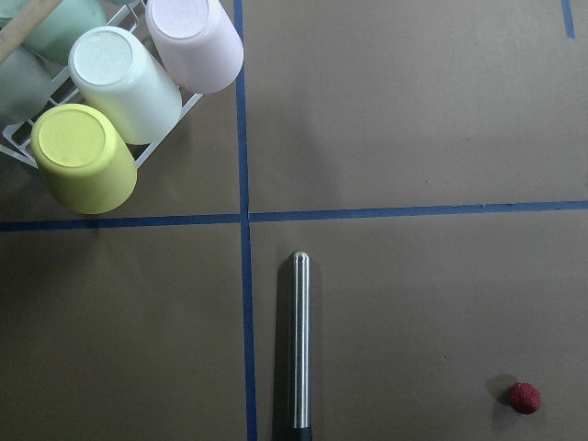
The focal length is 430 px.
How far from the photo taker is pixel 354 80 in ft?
1.612

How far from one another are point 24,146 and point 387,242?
0.402 meters

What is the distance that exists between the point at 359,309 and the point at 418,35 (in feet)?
1.070

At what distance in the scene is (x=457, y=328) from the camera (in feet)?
1.505

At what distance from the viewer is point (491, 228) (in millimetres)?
476

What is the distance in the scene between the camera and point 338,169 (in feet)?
1.561

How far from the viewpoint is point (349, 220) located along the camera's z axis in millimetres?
469

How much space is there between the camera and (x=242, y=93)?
482 mm

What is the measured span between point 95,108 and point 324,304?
11.19 inches

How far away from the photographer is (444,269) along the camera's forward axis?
46.7 cm

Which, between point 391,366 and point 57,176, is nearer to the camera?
point 57,176

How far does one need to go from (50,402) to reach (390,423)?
0.344 metres

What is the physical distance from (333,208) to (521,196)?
21.5 cm

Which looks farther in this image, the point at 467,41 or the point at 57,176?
the point at 467,41

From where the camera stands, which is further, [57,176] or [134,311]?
[134,311]

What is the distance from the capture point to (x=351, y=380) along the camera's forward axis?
44.5 centimetres

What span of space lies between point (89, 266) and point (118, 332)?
7.5 cm

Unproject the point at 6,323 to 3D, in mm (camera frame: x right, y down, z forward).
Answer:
(-293, 103, 433)

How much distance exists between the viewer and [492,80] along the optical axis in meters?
0.501

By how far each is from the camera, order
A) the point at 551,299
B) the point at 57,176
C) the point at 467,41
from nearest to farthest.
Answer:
the point at 57,176, the point at 551,299, the point at 467,41

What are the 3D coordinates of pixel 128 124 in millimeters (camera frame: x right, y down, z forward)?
(-136, -81, 351)

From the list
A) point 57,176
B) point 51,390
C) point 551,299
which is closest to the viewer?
point 57,176

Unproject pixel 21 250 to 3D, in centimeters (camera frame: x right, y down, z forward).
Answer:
(-28.4, 2.8, 44.4)
